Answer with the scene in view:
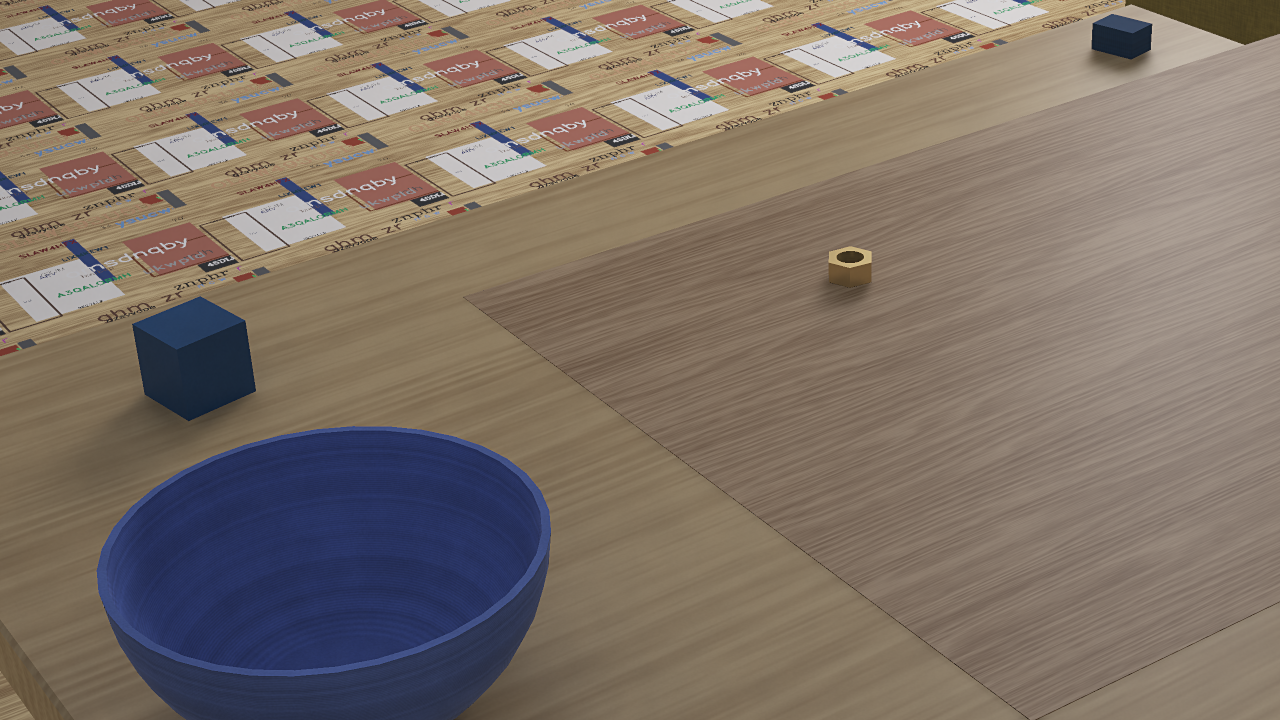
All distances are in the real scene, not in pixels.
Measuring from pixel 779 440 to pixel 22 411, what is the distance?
12.61 inches

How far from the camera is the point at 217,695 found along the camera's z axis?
2.212 feet

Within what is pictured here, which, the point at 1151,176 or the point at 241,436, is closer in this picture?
the point at 241,436

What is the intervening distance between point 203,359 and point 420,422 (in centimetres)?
9.4

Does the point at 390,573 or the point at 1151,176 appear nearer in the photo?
the point at 390,573

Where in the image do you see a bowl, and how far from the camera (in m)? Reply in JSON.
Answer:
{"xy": [329, 577], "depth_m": 0.794}

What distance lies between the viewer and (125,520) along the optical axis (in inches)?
29.31

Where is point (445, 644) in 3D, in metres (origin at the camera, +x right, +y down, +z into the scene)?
(-0.059, 0.086, 0.676)

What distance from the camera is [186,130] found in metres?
2.866

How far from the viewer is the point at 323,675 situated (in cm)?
66.4

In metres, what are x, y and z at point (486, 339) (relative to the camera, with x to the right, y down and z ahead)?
(-0.067, -0.009, 0.980)

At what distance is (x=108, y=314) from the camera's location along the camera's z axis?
95.13 inches

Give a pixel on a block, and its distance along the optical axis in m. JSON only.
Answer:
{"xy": [1121, 36], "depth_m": 1.231}

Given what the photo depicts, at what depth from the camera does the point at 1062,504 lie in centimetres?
84.0

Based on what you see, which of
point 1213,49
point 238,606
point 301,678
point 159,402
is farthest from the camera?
point 1213,49

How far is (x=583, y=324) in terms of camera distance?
3.239ft

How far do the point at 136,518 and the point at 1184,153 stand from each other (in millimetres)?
594

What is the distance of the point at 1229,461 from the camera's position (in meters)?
0.861

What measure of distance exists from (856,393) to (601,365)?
111 millimetres
